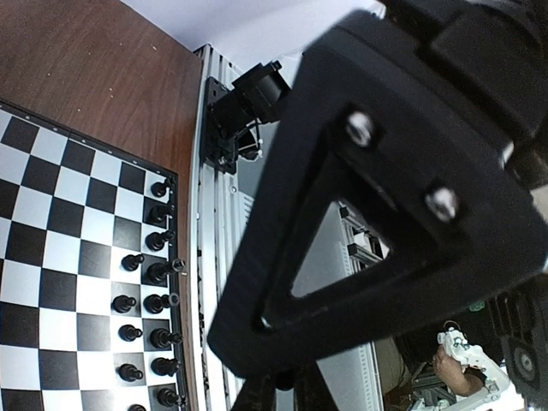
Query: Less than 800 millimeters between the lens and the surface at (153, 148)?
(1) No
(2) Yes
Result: 2
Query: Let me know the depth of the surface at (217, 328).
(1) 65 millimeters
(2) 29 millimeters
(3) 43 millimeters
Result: 1
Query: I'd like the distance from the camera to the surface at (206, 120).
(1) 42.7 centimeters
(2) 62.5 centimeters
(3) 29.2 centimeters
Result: 1
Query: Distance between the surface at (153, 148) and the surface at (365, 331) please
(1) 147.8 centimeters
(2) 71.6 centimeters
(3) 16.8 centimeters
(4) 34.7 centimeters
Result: 4
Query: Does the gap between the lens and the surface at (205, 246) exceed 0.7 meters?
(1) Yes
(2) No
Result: 2
